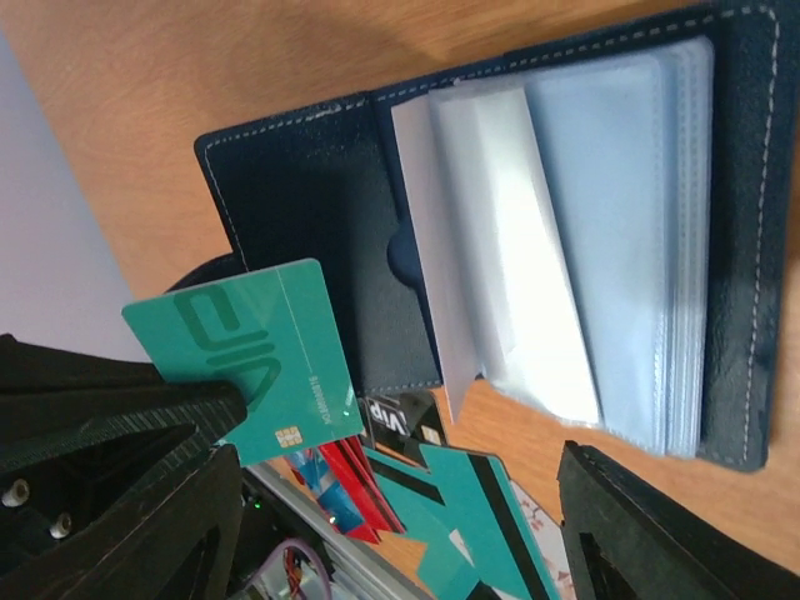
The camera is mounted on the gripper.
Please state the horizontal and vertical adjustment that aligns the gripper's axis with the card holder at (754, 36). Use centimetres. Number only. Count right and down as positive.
6.2, -7.6
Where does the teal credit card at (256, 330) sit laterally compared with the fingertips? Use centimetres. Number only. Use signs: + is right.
-4.3
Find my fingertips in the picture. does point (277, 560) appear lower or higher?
lower
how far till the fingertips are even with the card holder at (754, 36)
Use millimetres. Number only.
26
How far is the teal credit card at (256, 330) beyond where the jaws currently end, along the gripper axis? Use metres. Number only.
0.056
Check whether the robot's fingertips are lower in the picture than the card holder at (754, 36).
yes
